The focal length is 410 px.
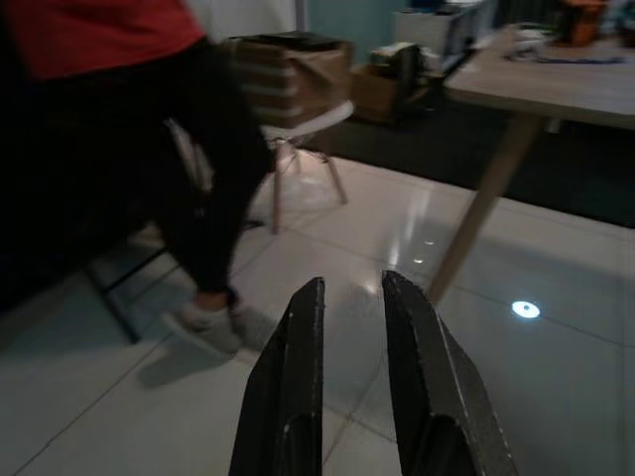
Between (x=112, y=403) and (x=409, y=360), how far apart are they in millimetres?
1026

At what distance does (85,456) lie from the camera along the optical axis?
82.5 cm

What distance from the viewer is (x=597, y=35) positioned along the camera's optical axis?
3.071 ft

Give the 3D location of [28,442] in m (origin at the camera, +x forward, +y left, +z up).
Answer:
(0.849, 0.614, -0.433)

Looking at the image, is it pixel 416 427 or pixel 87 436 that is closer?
pixel 416 427

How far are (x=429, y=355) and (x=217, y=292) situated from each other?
920 mm

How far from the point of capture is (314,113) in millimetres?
1298

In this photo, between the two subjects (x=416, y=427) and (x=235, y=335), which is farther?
(x=235, y=335)

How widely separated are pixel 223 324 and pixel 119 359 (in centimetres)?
28.4

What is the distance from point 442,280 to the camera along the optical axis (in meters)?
0.90

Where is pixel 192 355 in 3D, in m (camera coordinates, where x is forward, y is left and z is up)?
(1.012, 0.320, -0.298)

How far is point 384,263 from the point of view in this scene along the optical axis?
1.32 metres

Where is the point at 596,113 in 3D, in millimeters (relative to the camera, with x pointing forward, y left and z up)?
(572, -391, 174)

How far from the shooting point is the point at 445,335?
0.08 meters

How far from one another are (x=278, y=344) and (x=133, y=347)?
1084 millimetres

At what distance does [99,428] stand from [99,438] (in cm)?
2.3

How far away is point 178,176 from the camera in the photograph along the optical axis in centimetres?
87.3

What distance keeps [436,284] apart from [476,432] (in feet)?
2.92

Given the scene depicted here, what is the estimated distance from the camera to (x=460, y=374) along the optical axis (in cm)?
7.4

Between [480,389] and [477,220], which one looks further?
[477,220]

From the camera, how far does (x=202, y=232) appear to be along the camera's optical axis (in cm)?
90.0
